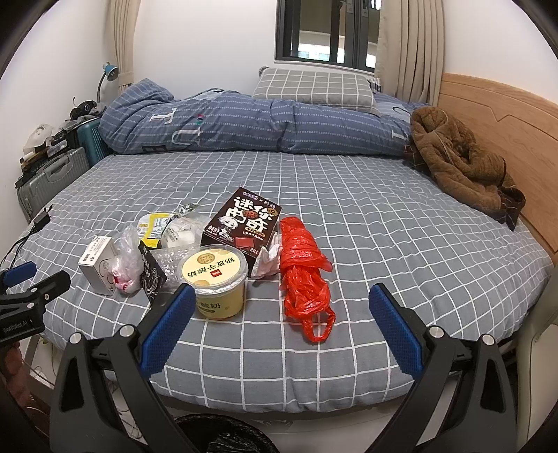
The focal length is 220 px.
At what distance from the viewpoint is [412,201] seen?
1.768 ft

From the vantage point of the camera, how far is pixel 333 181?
0.65m

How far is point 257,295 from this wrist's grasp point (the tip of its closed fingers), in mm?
172

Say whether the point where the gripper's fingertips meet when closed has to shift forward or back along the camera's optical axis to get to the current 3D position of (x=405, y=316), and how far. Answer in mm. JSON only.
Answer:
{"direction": "back", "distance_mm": 53}

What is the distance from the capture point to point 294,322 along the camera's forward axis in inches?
9.96

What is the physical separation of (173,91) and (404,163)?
1.41 meters

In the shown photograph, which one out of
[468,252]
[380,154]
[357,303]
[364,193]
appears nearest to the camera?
[357,303]

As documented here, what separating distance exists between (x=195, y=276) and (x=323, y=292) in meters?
0.15

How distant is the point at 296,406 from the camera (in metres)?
0.20

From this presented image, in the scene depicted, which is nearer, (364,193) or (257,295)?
(257,295)

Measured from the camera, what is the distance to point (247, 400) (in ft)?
0.62

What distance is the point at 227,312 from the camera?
0.24 meters

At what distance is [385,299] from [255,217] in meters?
0.28

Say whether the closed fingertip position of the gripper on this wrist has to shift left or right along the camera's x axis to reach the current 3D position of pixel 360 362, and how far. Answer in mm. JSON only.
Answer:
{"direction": "right", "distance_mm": 95}

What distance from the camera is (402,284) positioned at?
12.33 inches

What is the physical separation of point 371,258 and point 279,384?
0.27 m

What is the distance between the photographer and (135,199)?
502 millimetres

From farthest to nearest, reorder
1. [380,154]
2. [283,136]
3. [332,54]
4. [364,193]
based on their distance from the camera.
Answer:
[332,54]
[380,154]
[283,136]
[364,193]

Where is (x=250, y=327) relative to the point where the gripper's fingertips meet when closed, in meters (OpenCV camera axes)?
(-0.043, 0.086, 0.112)

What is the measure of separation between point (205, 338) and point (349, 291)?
8.44 inches

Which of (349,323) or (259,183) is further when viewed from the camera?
(259,183)

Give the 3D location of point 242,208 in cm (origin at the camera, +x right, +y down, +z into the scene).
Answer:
(-7.0, -3.1, 35.5)

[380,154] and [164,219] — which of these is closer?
[164,219]

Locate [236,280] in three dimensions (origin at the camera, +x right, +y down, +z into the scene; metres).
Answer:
(-0.053, 0.060, 0.230)

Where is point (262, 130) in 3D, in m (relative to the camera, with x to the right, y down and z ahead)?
(-0.085, -0.383, 0.794)

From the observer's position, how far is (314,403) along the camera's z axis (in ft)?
0.65

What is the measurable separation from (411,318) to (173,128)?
1.02m
